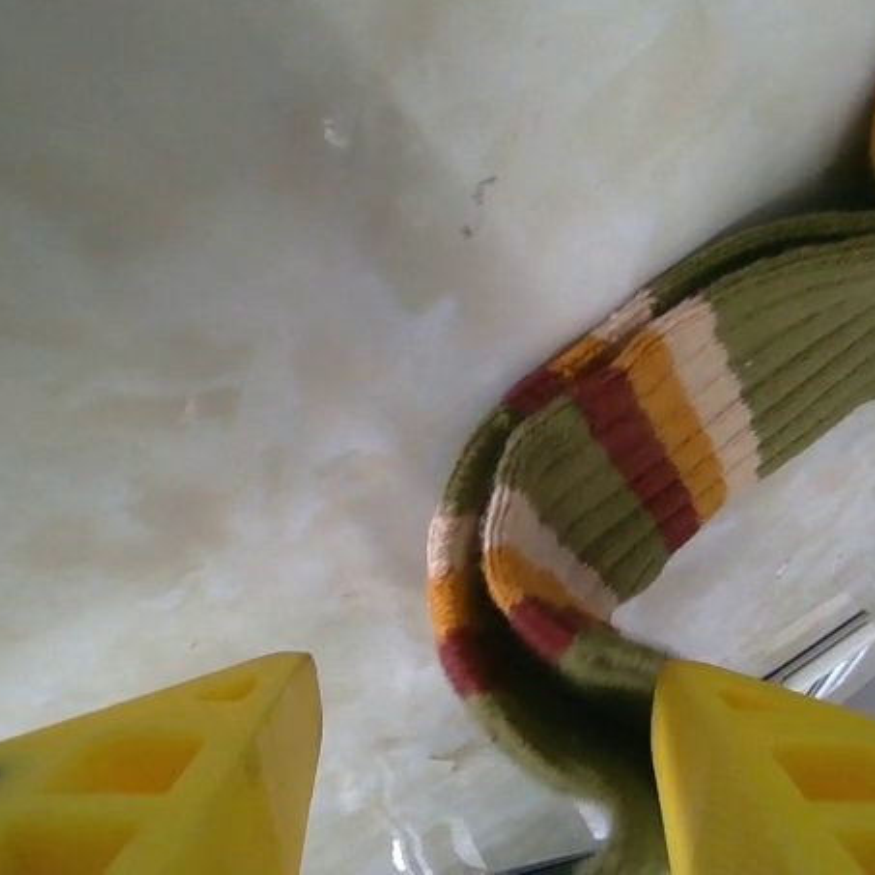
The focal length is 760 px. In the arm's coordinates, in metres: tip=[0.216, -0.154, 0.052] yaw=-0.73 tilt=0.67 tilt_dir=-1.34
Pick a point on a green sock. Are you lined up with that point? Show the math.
Green sock: at (746, 354)
Where the gripper would land if lowered straight down: (346, 480)
Error right in the picture ≈ 0.072 m
Error up in the picture ≈ 0.000 m
Picture right, in the arm's axes = (cos(yaw), sin(yaw)) = (cos(-0.73), sin(-0.73)) = (0.745, -0.667)
Picture up, in the arm's axes = (-sin(yaw), cos(yaw)) = (0.667, 0.745)
Move = error right * picture right + error up * picture up = 0.072 * (0.745, -0.667) + 0.000 * (0.667, 0.745) = (0.054, -0.048) m
Target = tip + move = (0.216, -0.154) + (0.054, -0.048) = (0.270, -0.202) m
Length of the move = sqrt(0.054^2 + (-0.048)^2) = 0.072 m
Lined up (within 0.02 m)? 0.072 >= 0.02, so no
